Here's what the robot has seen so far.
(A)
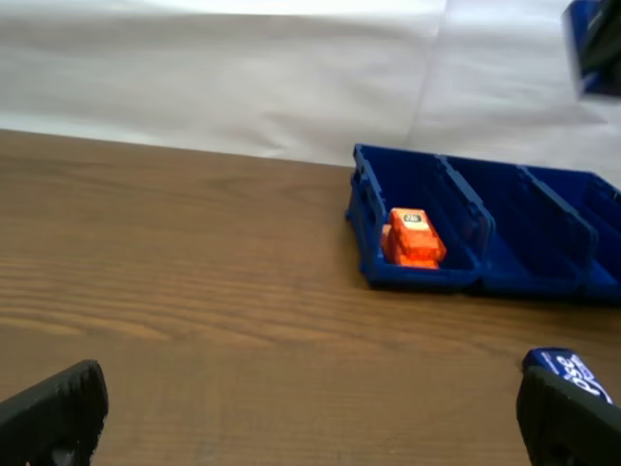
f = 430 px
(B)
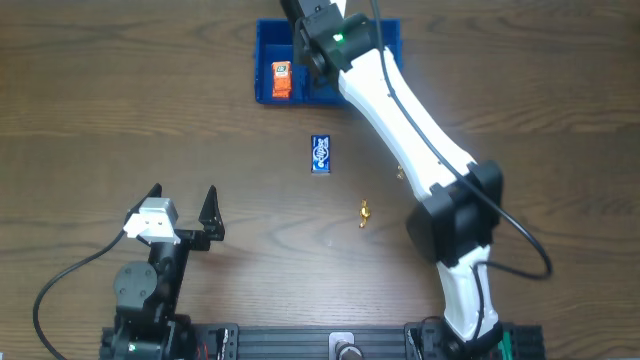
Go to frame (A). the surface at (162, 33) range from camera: 49.4 cm
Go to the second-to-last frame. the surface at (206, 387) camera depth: 28.0 cm
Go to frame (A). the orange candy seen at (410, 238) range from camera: 38.6 cm
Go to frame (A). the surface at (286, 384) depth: 29.1 cm
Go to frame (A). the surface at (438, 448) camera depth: 26.8 cm
